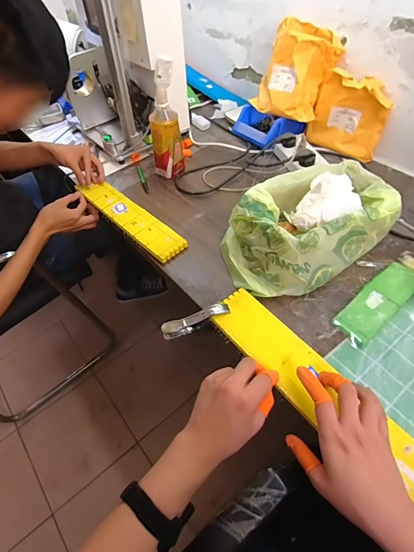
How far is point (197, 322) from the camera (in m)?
0.530
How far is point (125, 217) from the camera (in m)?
0.708
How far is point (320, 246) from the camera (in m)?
0.503
